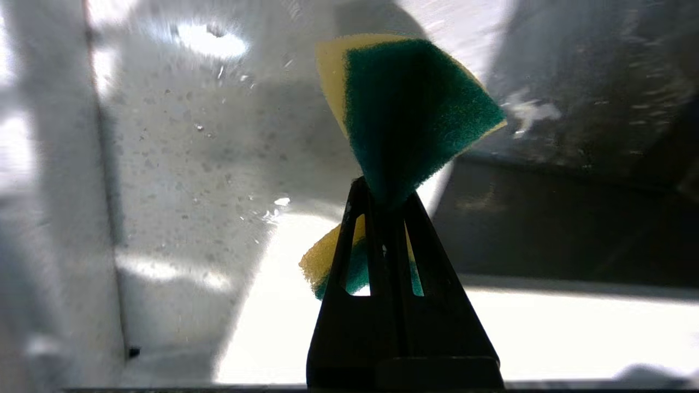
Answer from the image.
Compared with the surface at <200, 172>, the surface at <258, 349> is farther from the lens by 62 millimetres.
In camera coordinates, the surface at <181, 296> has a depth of 173 millimetres.
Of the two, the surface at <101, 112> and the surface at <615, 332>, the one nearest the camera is the surface at <101, 112>.
